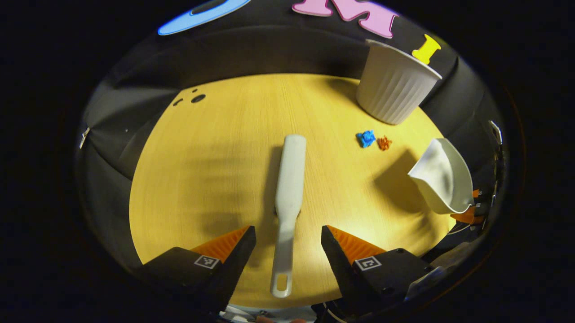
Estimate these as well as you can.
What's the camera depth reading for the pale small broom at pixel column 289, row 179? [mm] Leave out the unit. 166
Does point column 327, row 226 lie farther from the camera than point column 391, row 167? No
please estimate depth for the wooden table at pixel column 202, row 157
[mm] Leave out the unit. 230
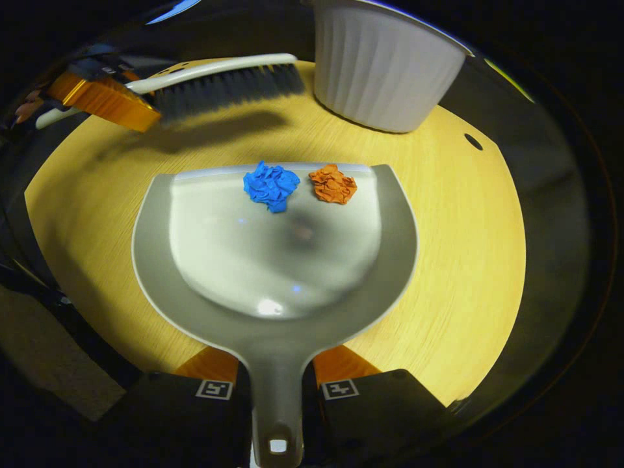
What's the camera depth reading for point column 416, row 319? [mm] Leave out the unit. 165
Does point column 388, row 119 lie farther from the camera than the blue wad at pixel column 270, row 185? Yes
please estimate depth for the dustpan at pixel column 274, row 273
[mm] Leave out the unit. 153
